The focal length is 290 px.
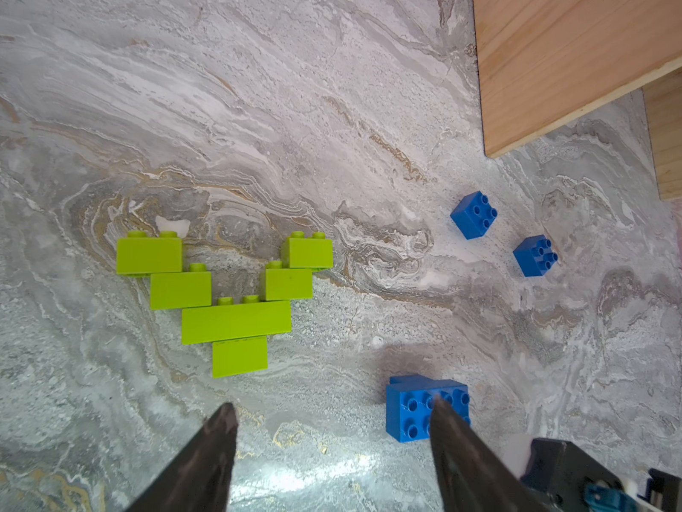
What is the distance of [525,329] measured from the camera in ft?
1.048

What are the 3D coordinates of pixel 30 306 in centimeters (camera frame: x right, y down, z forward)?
(-17.9, 2.7, 16.2)

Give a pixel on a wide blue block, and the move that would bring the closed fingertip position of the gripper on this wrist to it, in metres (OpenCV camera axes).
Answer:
(411,412), offset (0.051, 0.055, 0.111)

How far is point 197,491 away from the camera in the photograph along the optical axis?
0.225 ft

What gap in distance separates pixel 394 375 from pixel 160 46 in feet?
0.990

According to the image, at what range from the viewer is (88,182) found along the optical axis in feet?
0.588

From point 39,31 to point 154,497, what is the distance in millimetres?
266

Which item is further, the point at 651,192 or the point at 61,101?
the point at 651,192

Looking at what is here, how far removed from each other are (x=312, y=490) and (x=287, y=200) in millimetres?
204

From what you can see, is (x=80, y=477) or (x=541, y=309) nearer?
(x=80, y=477)

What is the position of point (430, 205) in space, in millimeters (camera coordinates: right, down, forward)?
(88, -47, 287)

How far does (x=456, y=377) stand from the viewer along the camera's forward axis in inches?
10.84

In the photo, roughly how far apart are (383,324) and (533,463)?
0.407 ft

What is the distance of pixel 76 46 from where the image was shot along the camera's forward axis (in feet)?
0.606

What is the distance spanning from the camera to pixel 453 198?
0.301m

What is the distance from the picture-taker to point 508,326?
310mm

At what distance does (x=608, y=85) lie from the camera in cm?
22.4

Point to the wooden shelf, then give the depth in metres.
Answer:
(571, 66), 0.248 metres
